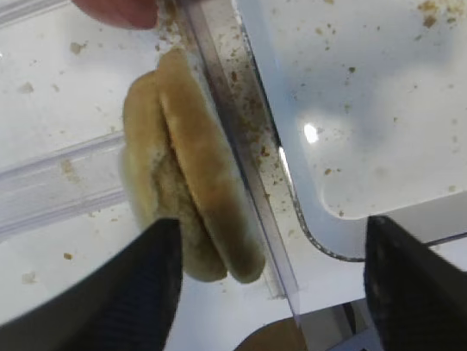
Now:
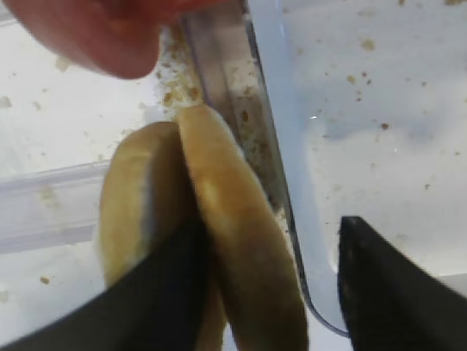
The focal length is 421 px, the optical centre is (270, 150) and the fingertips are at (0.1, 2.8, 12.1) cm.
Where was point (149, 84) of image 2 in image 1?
[151, 56]
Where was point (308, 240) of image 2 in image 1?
[302, 185]
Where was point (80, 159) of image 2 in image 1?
[94, 132]
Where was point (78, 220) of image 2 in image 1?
[96, 191]
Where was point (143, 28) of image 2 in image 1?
out of view
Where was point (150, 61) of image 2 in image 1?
[151, 18]
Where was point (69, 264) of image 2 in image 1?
[89, 237]
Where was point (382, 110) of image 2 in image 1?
[349, 56]
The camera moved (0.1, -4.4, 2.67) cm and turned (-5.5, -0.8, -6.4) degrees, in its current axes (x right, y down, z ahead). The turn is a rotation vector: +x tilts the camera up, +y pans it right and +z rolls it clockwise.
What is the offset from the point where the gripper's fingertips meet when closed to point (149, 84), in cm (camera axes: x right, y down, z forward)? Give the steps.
Match in image 1: (151, 56)
Lens distortion: small
With the camera's turn undone = (151, 56) rotated by (5.5, 0.8, 6.4) degrees = (168, 0)
Parallax in y = 0 - 84 = -84 px
Pixels from centre = 0 - 150 = -150 px
Depth = (focal length · move down - pixels from centre · move ahead) / parallax = (421 · (-4.4) - (-150) · 2.67) / (-84) = (-1852.4 - (-400.5)) / (-84) = -1451.9 / (-84) = 17.3 cm
Right of the camera = (x - centre x) · depth / focal length = (149 - 270) · 17.3 / 421 = -5.0 cm
Down from the camera = (y - centre y) · depth / focal length = (84 - 150) · 17.3 / 421 = -2.7 cm
From the fingertips = (right, down, depth) - fingertips = (-5.0, -2.7, 17.3) - (0.1, 2.8, 12.1) = (-5.1, -5.5, 5.2) cm
Between the fingers? no
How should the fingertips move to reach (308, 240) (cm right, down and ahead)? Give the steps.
Match in image 1: (302, 185)
Lens distortion: small
With the camera's turn undone = (302, 185) rotated by (5.5, 0.8, 6.4) degrees = (306, 148)
Parallax in y = 148 - 240 = -92 px
Pixels from centre = 148 - 150 = -2 px
Depth = (focal length · move down - pixels from centre · move ahead) / parallax = (421 · (-4.4) - (-2) · 2.67) / (-92) = (-1852.4 - (-5.34)) / (-92) = -1847.06 / (-92) = 20.1 cm
Right of the camera = (x - centre x) · depth / focal length = (308 - 270) · 20.1 / 421 = 1.8 cm
Down from the camera = (y - centre y) · depth / focal length = (240 - 150) · 20.1 / 421 = 4.3 cm
From the fingertips = (right, down, depth) - fingertips = (1.8, 4.3, 20.1) - (0.1, 2.8, 12.1) = (1.7, 1.5, 8.0) cm
Between the fingers? no
